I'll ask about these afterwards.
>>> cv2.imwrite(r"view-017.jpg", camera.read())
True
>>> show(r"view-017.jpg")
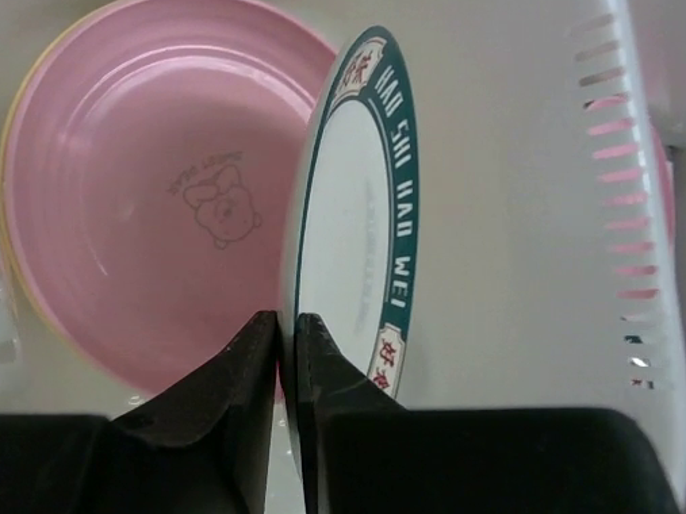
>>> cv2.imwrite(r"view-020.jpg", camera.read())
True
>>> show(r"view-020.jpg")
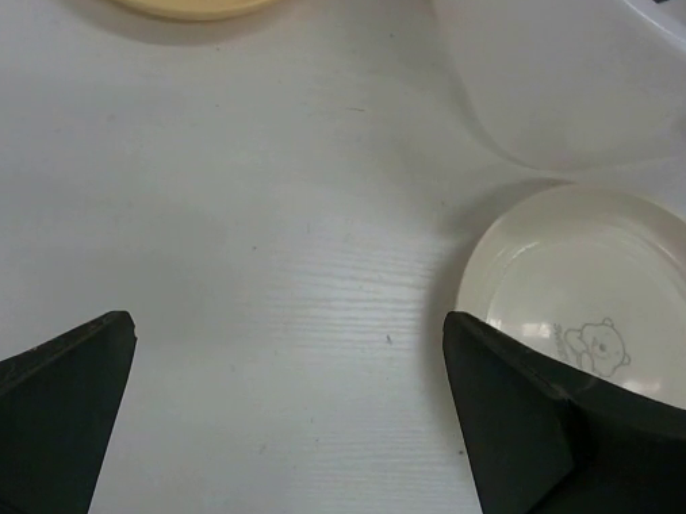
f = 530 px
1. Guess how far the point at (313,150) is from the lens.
12.6 inches
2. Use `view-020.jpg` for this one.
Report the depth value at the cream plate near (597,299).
12.9 inches
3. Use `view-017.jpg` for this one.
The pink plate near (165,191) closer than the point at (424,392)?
yep
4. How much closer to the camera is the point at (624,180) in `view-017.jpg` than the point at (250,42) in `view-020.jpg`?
3.1 inches
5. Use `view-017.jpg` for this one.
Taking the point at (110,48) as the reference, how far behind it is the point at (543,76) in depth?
1.6 inches
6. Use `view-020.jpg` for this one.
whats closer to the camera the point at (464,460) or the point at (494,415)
the point at (494,415)
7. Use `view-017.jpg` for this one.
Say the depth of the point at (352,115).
6.4 inches
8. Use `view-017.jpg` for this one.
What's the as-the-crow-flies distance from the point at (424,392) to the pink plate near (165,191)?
8.3 inches
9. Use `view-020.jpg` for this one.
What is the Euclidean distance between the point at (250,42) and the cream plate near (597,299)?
10.5 inches
